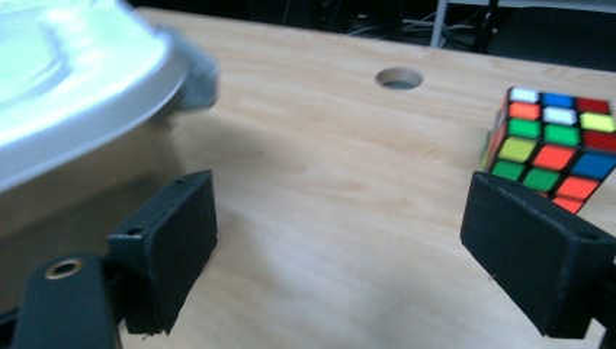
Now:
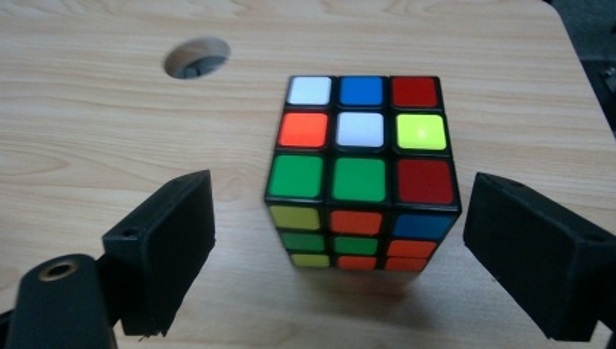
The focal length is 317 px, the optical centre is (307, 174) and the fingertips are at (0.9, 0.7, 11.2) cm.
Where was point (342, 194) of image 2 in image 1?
[551, 138]
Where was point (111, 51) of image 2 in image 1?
[338, 65]
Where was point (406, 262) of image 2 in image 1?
[567, 202]
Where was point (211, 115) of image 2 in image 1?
[414, 112]
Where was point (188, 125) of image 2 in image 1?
[399, 115]
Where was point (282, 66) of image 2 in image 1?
[464, 93]
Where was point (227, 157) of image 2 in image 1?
[428, 136]
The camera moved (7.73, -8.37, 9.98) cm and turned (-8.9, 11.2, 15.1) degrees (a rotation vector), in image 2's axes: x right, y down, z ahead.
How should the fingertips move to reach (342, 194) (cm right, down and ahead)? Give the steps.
Match in image 1: (551, 138)
Lens distortion: small
With the camera's turn undone = (551, 138) rotated by (8.9, -11.2, -15.1) degrees = (451, 44)
Parallax in y = 44 - 194 = -150 px
Pixels from centre = 44 - 174 = -130 px
Depth = (focal length * move down - pixels from centre * move ahead) / parallax = (317 * (-8.37) - (-130) * 9.98) / (-150) = (-2653.29 - (-1297.4)) / (-150) = -1355.89 / (-150) = 9.0 cm
Right of the camera = (x - centre x) * depth / focal length = (342 - 307) * 9.0 / 317 = 1.0 cm
Down from the camera = (y - centre y) * depth / focal length = (194 - 174) * 9.0 / 317 = 0.6 cm
From the fingertips = (right, down, depth) - fingertips = (1.0, 0.6, 9.0) - (0.9, 0.7, 11.2) = (0.1, -0.1, -2.2) cm
Between the fingers? yes
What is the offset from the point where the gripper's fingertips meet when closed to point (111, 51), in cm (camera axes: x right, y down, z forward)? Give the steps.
Match in image 1: (338, 65)
Lens distortion: small
With the camera's turn undone = (338, 65) rotated by (8.9, -11.2, -15.1) degrees = (238, 9)
Parallax in x = 238 - 111 = 127 px
Pixels from centre = 238 - 307 = -69 px
Depth = (focal length * move right - pixels from centre * move ahead) / parallax = (317 * 7.73 - (-69) * 9.98) / 127 = (2450.41 - (-688.62)) / 127 = 3139.03 / 127 = 24.7 cm
Right of the camera ≈ -15.5 cm
Down from the camera ≈ -9.7 cm
From the fingertips = (right, down, depth) - fingertips = (-15.5, -9.7, 24.7) - (0.9, 0.7, 11.2) = (-16.4, -10.4, 13.5) cm
Between the fingers? no
